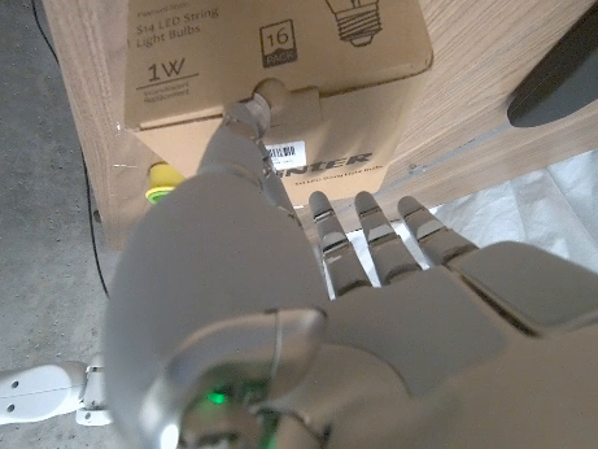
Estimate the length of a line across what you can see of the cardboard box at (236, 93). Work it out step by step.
True size ~ 13.7 cm
Edge pixels: (126, 93), (419, 93)
Size in pixels = 419 - 126 = 293 px
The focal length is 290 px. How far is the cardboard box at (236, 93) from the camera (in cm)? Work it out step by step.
Distance = focal length * true size / size in pixels = 290 * 13.7 / 293 = 13.6 cm
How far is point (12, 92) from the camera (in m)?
0.719
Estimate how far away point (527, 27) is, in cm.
22.5
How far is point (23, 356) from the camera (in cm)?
63.4
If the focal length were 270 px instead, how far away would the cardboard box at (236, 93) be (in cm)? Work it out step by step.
Distance = focal length * true size / size in pixels = 270 * 13.7 / 293 = 12.6 cm
